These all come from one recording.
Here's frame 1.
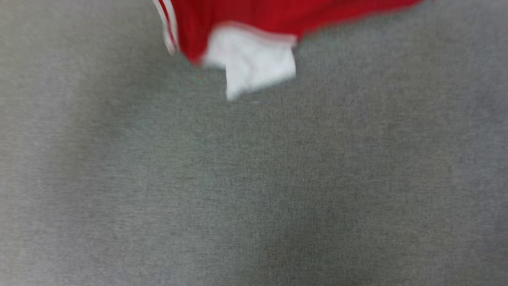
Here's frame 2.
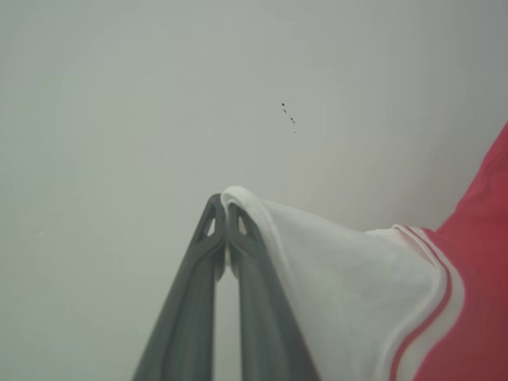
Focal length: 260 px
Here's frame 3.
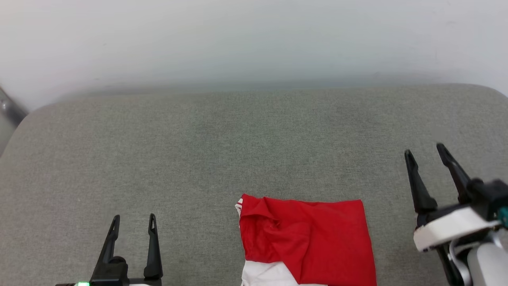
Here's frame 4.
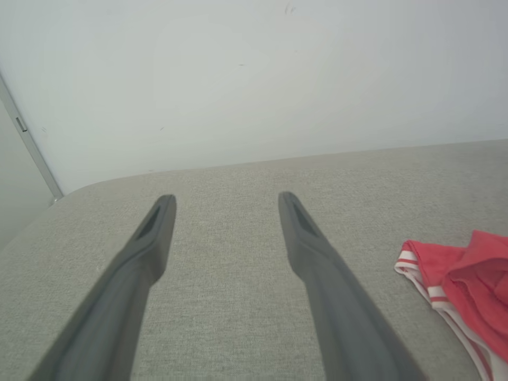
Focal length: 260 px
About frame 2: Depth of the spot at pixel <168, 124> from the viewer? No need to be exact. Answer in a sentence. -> The camera's distance to the spot at pixel <168, 124> comes out to 386 mm.
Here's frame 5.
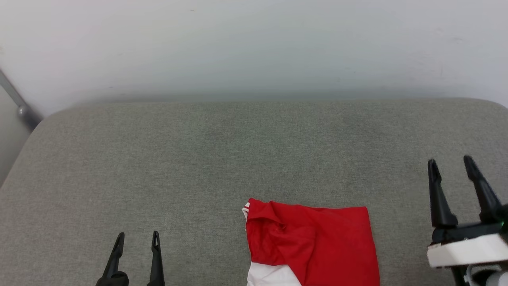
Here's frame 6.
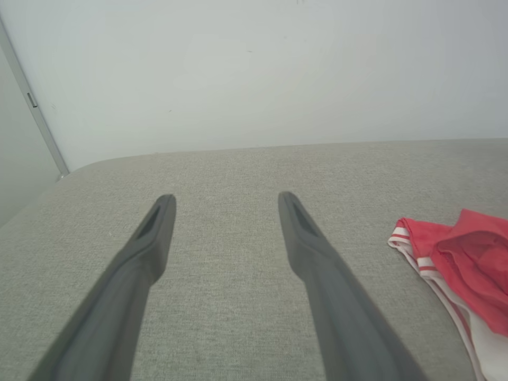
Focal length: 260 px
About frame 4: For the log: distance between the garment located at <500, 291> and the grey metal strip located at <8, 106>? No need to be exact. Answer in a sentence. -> distance from the garment located at <500, 291> to the grey metal strip located at <8, 106> is roughly 876 mm
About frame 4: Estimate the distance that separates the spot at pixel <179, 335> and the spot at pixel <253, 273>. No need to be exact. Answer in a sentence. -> From the spot at pixel <179, 335> to the spot at pixel <253, 273> it is 83 mm.
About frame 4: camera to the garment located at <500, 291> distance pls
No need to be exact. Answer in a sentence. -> The garment located at <500, 291> lies at roughly 178 mm from the camera.
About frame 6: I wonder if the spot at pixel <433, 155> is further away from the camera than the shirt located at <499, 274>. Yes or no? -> yes
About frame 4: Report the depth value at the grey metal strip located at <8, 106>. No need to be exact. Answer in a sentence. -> The picture puts the grey metal strip located at <8, 106> at a depth of 553 mm.
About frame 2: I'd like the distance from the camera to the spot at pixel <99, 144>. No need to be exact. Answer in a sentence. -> The camera's distance to the spot at pixel <99, 144> comes out to 362 mm.
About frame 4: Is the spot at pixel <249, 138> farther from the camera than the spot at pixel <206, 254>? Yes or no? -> yes
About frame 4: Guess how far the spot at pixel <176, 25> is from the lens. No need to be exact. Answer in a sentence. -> The picture puts the spot at pixel <176, 25> at a depth of 507 mm.
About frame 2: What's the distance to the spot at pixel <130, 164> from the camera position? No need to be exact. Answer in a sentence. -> In camera coordinates, the spot at pixel <130, 164> has a depth of 375 mm.
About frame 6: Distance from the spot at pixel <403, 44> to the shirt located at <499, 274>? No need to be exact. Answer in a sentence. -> In the real scene, the shirt located at <499, 274> and the spot at pixel <403, 44> are separated by 542 mm, point to point.
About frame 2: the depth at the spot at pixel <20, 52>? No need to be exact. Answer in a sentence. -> The depth of the spot at pixel <20, 52> is 321 mm.
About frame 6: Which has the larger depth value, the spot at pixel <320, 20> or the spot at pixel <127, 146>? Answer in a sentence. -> Of the two, the spot at pixel <320, 20> and the spot at pixel <127, 146>, the farther is the spot at pixel <127, 146>.
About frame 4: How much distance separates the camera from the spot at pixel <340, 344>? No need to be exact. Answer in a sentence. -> The depth of the spot at pixel <340, 344> is 60 mm.
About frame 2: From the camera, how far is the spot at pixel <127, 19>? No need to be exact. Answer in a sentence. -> The spot at pixel <127, 19> appears at a camera distance of 345 mm.
